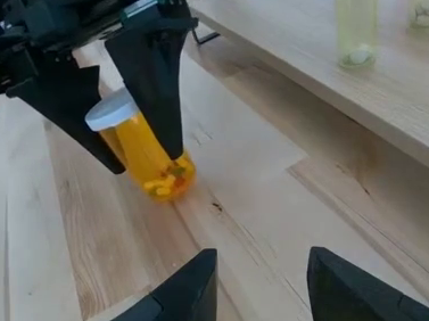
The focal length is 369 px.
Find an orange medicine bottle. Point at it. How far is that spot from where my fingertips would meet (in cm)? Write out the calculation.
Where the fingertips would meet: pixel (262, 263), depth ≈ 10.9 cm
Orange medicine bottle: pixel (151, 154), depth ≈ 22.7 cm
Forward = object depth − fingertip depth = 22.7 − 10.9 = 11.8 cm
Right of the fingertips ≈ -5.6 cm
Down from the fingertips ≈ -4.7 cm
Straight-line distance = √(forward² + right² + down²) = √(11.8² + (-5.6)² + (-4.7)²) = 13.9 cm
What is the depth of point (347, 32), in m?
0.222
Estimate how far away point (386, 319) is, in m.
0.063
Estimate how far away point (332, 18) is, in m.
0.285
